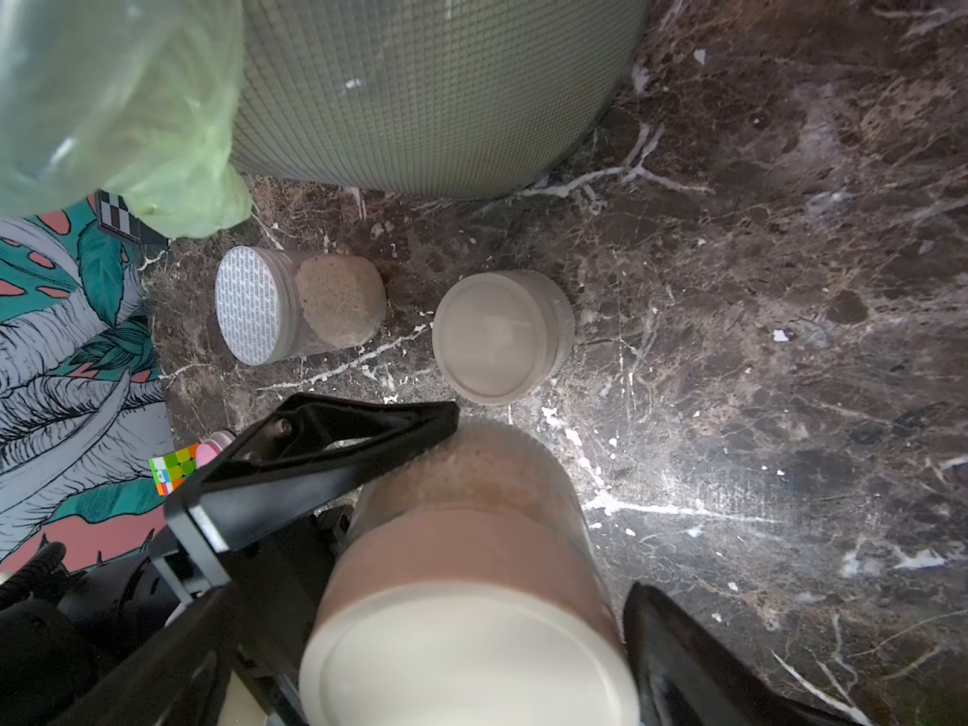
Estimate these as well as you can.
- To drag the white dotted lid @ (246, 296) toward the middle of the image, which side of it do you hold, left or right?
- Right.
- Which way does the white dotted lid @ (246, 296) travel if it's shoved inward, toward the photo's middle, left or right?
- Right.
- A robot ignoring depth compares the image sizes of the beige lid @ (435, 654) and the white dotted lid @ (246, 296). Would it underestimate or overestimate the true size of the white dotted lid @ (246, 296) relative to the beige lid @ (435, 654)?
- Underestimate.
- In OpenGL-style texture coordinates with v = 0 at the bottom of the image, which has the greater v, the white dotted lid @ (246, 296) or the beige lid @ (435, 654)?
- The white dotted lid.
